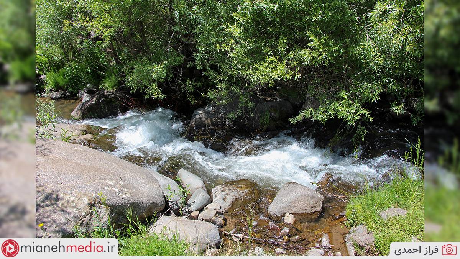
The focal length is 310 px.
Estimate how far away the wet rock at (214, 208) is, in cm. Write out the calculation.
Opposite edges: (203, 209), (223, 211)
Actual span: about 28.9 cm
Span in the image = sqrt((223 - 203)^2 + (211 - 209)^2) = 20 px
Distance from the camera = focal length * actual span / span in the image = 310 * 28.9 / 20 = 447.9 cm
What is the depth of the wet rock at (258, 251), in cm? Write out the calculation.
Opposite edges: (248, 255), (267, 255)
Actual span: about 22.1 cm
Span in the image = 267 - 248 = 19 px
Distance from the camera = focal length * actual span / span in the image = 310 * 22.1 / 19 = 360.6 cm
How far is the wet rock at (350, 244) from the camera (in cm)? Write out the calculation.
Opposite edges: (347, 234), (352, 256)
Actual span: about 25.8 cm
Span in the image = sqrt((352 - 347)^2 + (256 - 234)^2) = 23 px
Distance from the camera = focal length * actual span / span in the image = 310 * 25.8 / 23 = 347.7 cm
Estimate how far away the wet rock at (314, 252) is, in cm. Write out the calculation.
Opposite edges: (306, 252), (324, 252)
Actual span: about 20.4 cm
Span in the image = 324 - 306 = 18 px
Distance from the camera = focal length * actual span / span in the image = 310 * 20.4 / 18 = 351.3 cm
